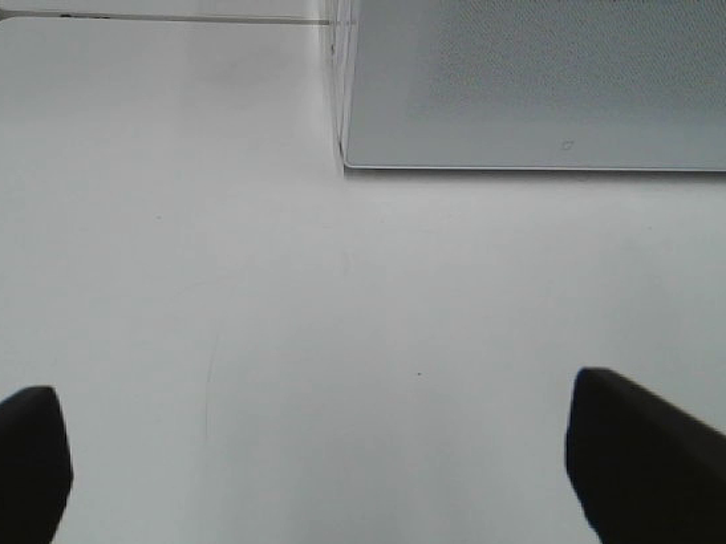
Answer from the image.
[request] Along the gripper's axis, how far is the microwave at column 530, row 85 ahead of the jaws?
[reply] 39.5 centimeters.
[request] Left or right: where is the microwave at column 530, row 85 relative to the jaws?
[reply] Right.
